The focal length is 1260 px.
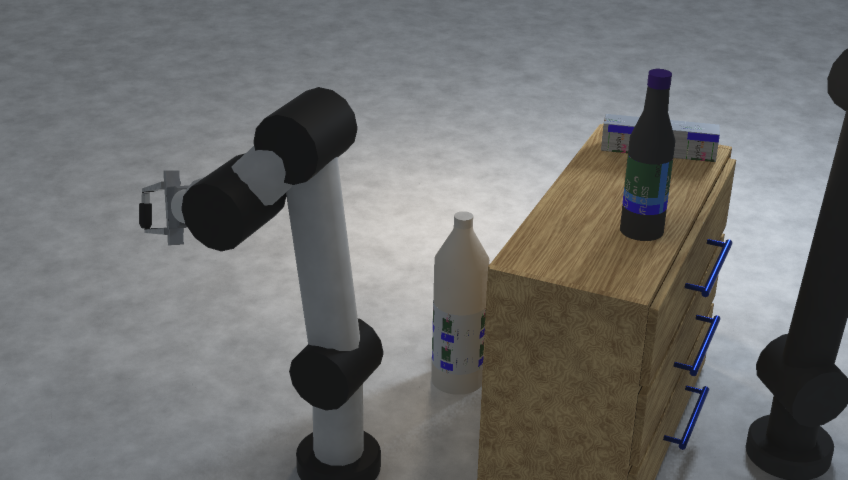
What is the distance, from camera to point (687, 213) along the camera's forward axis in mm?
1776

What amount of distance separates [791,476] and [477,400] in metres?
0.504

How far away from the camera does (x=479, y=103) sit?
3145mm

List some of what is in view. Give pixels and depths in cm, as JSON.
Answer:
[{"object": "bottle", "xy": [649, 164], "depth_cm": 164.9}]

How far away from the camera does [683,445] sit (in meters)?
1.851

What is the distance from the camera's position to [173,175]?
1.785 m

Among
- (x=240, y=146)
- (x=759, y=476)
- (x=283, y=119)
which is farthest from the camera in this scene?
(x=240, y=146)

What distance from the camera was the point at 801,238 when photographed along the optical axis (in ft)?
8.413

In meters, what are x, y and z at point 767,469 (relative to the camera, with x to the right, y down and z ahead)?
(0.521, 0.348, 1.907)

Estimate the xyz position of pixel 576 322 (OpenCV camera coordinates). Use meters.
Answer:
(0.196, 0.106, 1.614)

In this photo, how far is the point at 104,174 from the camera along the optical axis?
2759 mm

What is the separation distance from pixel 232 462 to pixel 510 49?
6.130 feet

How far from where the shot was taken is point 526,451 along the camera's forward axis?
1.743m

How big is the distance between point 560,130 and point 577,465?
1.418 metres

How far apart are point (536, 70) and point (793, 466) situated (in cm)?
168.3

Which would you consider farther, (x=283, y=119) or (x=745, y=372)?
(x=745, y=372)

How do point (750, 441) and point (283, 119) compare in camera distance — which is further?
point (750, 441)

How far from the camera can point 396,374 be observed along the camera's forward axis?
2122mm
